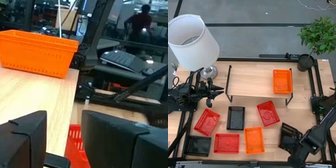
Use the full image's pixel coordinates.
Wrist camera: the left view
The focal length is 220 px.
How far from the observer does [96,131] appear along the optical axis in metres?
0.089

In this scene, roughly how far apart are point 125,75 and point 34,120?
842mm

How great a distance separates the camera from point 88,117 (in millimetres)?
99

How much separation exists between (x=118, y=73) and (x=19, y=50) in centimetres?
56.4

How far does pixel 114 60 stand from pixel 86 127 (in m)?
0.892

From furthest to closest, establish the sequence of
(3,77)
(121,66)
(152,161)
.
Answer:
(121,66)
(3,77)
(152,161)

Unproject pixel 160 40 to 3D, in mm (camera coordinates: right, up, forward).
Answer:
(922, 540, 2929)

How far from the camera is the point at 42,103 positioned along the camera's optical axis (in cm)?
28.7

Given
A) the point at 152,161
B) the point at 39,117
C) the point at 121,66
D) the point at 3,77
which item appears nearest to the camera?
the point at 152,161

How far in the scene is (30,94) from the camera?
308mm

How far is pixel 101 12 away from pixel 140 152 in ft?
1.947

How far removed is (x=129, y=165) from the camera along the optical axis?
0.220 feet

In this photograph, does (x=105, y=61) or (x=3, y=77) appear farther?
(x=105, y=61)

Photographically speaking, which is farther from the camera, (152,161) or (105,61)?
(105,61)

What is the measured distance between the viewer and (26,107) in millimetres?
265

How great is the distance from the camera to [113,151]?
0.251 ft

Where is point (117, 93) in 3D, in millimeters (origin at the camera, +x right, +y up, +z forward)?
(101, -30, 726)

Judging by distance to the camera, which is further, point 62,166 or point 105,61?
point 105,61

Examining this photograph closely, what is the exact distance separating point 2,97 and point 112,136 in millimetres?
231

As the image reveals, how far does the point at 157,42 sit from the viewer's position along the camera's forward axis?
292.7cm

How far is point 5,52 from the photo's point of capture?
0.407 metres

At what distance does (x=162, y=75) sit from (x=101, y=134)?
605 millimetres

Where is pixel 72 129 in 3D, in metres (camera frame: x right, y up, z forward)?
(-0.025, -0.092, 0.447)
